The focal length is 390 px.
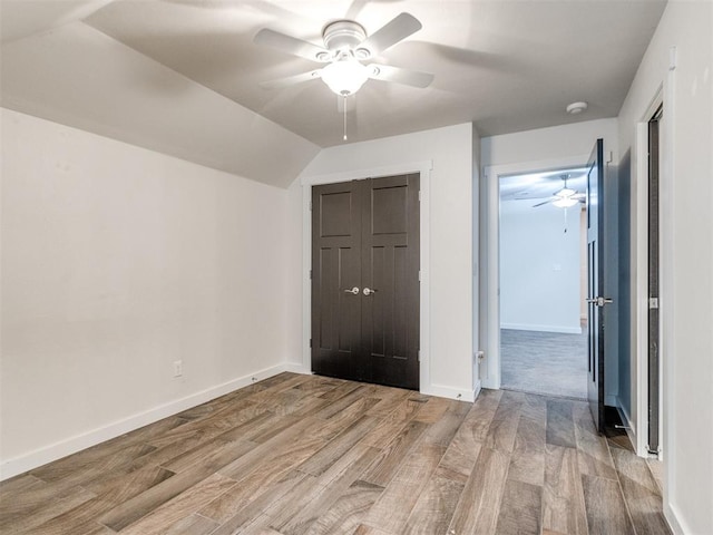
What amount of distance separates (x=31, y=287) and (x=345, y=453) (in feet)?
6.88

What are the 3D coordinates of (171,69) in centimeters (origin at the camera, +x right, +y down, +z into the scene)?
(-117, -125, 244)

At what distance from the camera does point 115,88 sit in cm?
235

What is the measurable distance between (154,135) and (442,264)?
8.28ft

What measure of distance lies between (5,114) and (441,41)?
244 centimetres

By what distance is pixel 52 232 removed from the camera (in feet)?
7.63

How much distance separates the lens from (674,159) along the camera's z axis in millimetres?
1715

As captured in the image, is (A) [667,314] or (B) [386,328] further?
(B) [386,328]

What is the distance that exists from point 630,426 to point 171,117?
152 inches

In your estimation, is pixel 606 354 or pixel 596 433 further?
pixel 606 354

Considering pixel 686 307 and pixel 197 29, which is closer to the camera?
pixel 686 307

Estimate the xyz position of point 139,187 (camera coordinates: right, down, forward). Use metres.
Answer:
(-1.59, -0.58, 2.83)

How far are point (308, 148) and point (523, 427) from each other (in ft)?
10.4

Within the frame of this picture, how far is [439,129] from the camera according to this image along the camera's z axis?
351cm

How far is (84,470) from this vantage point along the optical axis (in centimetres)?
220

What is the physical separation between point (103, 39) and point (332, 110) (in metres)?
1.58

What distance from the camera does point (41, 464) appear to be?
2236 millimetres

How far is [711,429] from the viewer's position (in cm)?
133

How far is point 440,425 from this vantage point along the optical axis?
2838 millimetres

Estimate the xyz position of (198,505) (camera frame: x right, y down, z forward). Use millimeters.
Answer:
(-768, 1159, 1880)

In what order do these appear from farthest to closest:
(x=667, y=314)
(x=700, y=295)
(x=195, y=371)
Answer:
(x=195, y=371)
(x=667, y=314)
(x=700, y=295)

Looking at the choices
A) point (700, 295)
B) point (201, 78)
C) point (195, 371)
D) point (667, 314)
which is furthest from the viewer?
point (195, 371)

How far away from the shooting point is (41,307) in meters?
2.27
